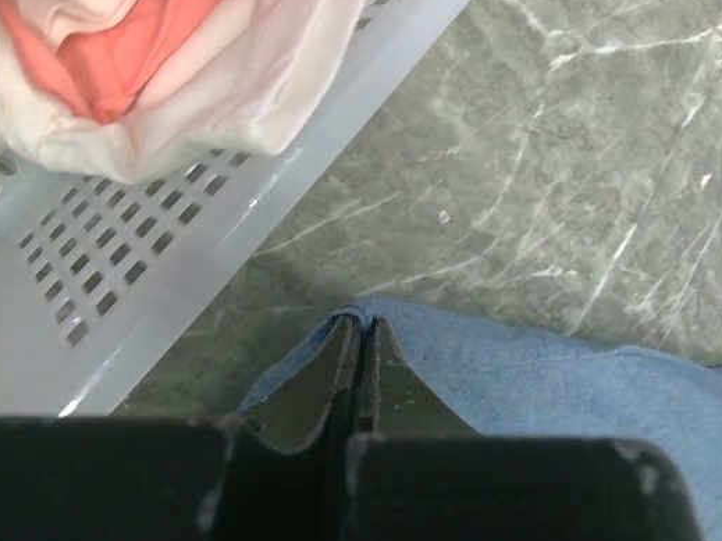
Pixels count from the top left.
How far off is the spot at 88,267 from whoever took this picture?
15.9 centimeters
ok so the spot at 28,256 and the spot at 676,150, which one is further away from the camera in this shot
the spot at 676,150
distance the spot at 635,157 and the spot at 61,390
36.4 centimeters
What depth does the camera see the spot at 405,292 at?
30.0 centimeters
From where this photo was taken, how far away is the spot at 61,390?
13.3 centimeters
